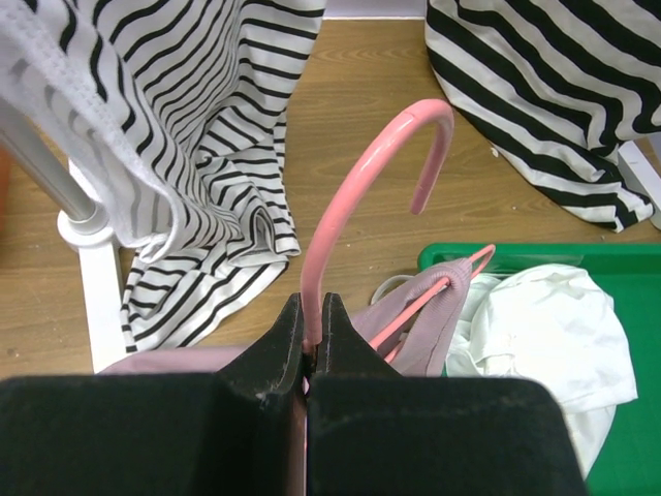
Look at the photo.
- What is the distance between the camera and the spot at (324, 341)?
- The distance from the camera to the spot at (324, 341) is 9.8cm.
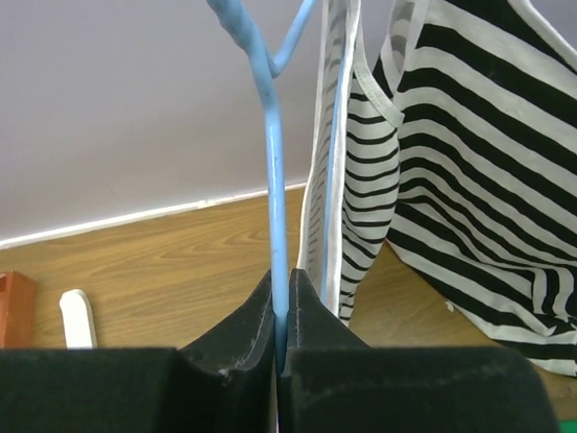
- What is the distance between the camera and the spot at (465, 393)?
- The distance from the camera to the spot at (465, 393) is 3.1cm.
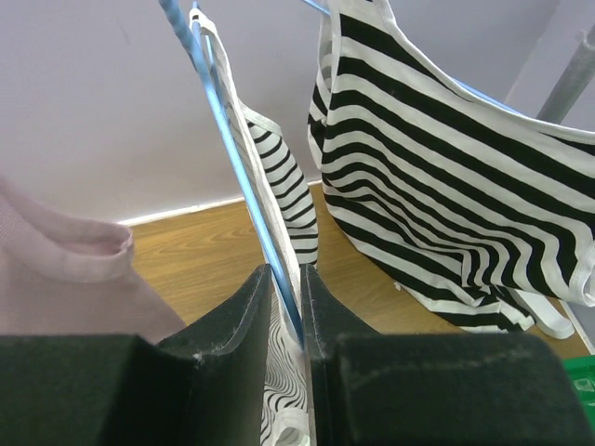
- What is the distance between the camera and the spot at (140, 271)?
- The distance from the camera to the spot at (140, 271) is 60.7cm.
